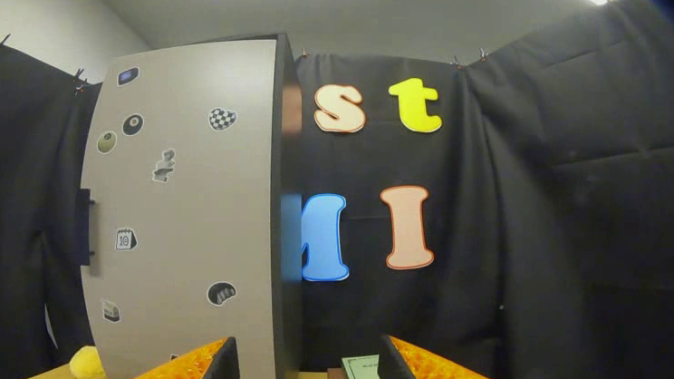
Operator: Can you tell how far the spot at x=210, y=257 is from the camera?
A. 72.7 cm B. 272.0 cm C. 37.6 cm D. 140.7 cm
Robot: C.
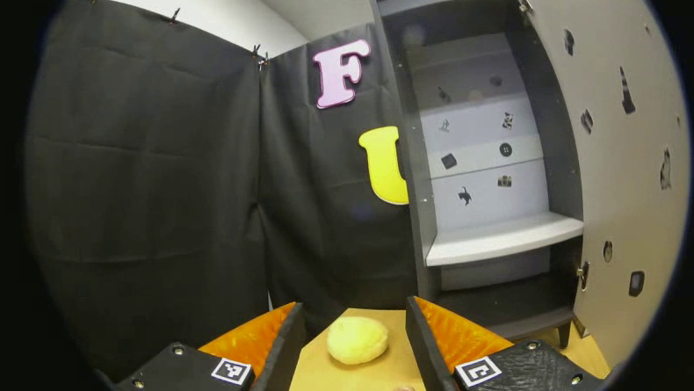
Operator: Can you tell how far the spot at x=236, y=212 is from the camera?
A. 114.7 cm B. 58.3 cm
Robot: A.
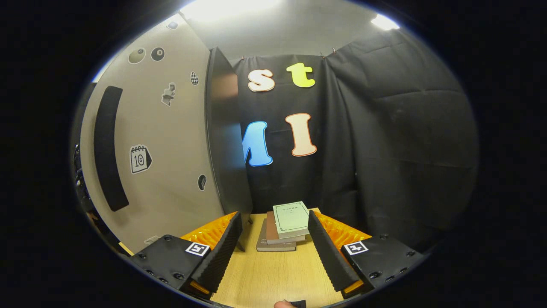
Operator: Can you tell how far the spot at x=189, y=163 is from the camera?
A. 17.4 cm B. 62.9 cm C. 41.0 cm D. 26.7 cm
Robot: D.
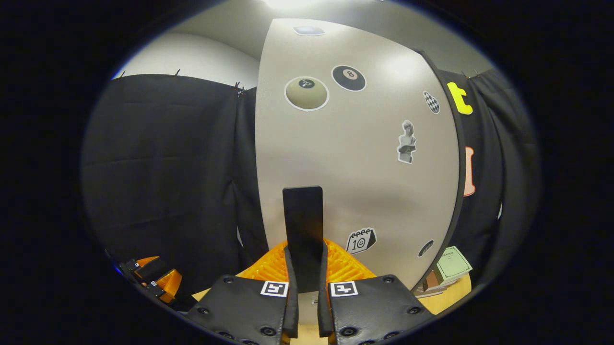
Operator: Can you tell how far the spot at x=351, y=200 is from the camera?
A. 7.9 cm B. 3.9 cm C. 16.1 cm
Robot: C.
